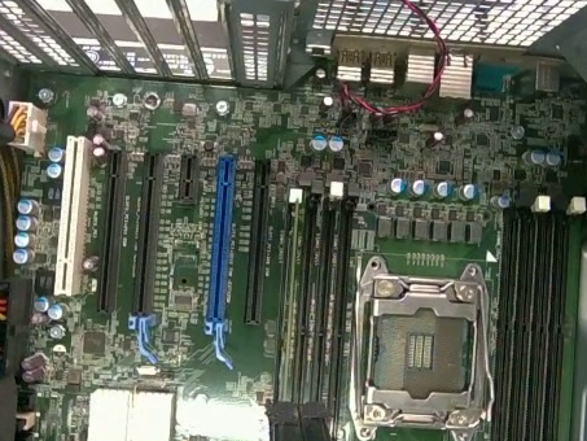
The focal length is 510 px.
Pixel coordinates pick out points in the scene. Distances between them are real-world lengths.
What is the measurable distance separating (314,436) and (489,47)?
225mm

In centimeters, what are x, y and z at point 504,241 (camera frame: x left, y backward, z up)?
(-12.2, -30.0, -1.2)

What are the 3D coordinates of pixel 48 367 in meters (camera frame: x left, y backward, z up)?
(0.138, -0.280, -0.083)

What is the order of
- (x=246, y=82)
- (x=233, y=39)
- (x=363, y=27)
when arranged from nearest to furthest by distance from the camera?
(x=233, y=39) → (x=363, y=27) → (x=246, y=82)

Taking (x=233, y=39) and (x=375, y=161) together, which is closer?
(x=233, y=39)

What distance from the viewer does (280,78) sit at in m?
0.281

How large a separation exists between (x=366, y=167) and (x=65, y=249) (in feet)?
0.568

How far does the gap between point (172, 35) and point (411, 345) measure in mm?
206

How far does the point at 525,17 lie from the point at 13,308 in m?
0.288

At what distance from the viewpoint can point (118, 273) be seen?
28.5cm

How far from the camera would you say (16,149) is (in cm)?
27.5

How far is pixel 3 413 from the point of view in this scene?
0.792ft

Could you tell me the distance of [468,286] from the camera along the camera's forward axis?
0.961 feet

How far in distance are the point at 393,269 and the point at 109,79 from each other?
196 millimetres

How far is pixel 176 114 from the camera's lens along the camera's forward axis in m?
0.292

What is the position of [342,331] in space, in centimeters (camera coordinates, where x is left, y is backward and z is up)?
(-2.8, -28.8, -6.2)

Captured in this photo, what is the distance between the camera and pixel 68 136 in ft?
0.894

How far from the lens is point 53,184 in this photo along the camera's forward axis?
0.924 ft

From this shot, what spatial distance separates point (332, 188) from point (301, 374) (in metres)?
0.105

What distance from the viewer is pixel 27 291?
273mm

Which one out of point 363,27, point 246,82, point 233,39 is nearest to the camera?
point 233,39

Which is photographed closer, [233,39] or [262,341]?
[233,39]

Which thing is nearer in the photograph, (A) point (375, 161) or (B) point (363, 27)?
(B) point (363, 27)
